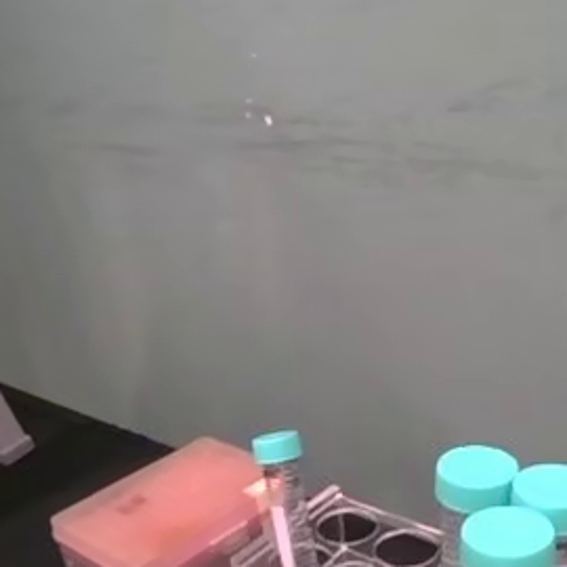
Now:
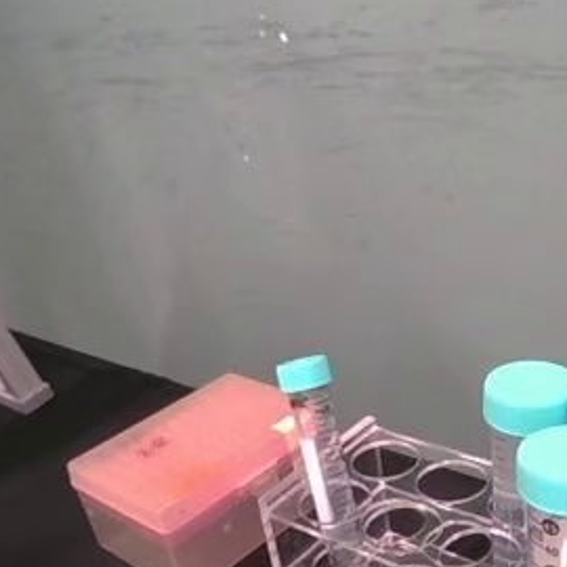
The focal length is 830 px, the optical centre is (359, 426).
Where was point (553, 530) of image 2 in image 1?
out of view
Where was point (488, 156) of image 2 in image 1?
[453, 241]
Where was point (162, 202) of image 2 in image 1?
[144, 263]
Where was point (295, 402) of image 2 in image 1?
[267, 472]
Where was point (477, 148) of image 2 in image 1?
[444, 233]
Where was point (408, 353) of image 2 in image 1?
[373, 418]
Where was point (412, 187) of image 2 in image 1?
[383, 265]
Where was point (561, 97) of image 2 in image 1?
[521, 194]
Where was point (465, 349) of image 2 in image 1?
[427, 417]
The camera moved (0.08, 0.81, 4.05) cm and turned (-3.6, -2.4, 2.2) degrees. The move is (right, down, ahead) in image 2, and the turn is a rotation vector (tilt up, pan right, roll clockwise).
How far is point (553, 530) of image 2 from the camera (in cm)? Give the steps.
Same point in image 1: out of view, so can't triangulate
Estimated depth ≈ 25.8 cm
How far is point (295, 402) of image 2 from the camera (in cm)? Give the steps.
Same point in image 1: (267, 472)
Lens distortion: small
With the camera's turn undone = (267, 472) rotated by (3.6, 2.4, -2.2) degrees = (303, 423)
Disparity in y = 423 - 402 = 21 px
Pixels from centre = 423 - 426 = -3 px
Depth = (focal length · move down - pixels from centre · move ahead) / disparity = (830 · 0.81 - (-3) · 4.05) / 21 = (672.3 - (-12.15)) / 21 = 684.45 / 21 = 32.6 cm
